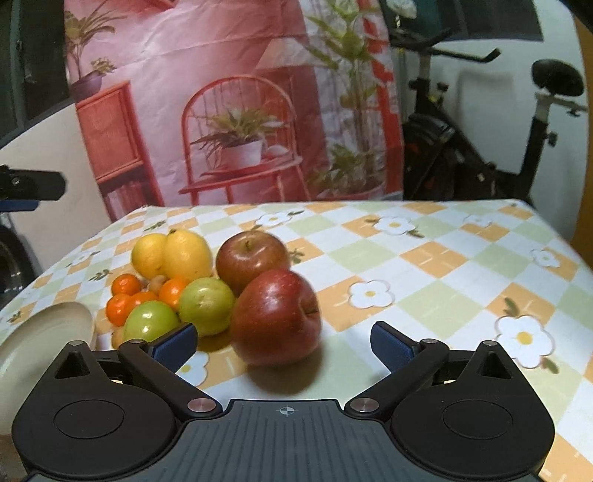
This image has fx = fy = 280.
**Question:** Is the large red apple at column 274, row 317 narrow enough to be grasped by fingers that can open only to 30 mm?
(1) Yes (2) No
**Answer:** 2

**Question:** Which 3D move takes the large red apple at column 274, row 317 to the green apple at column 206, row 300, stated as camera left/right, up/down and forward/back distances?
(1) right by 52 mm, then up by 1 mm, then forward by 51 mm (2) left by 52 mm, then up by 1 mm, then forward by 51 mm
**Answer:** 2

